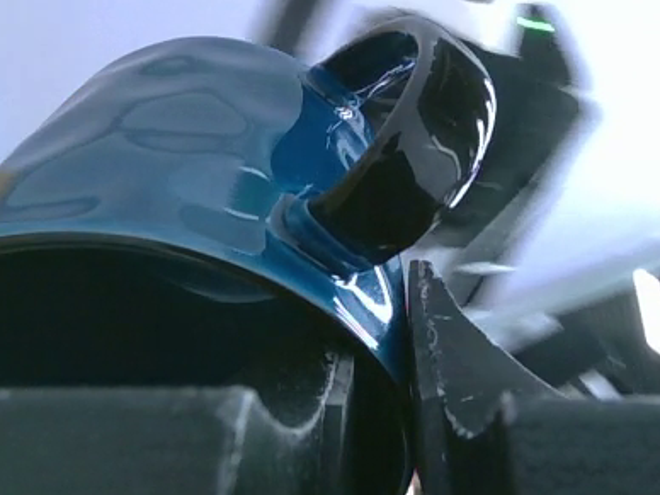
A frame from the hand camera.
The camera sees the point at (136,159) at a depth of 103 mm.
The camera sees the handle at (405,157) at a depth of 88 mm.
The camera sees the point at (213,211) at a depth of 95 mm.
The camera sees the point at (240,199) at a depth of 99 mm.
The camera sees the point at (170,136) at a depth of 111 mm.
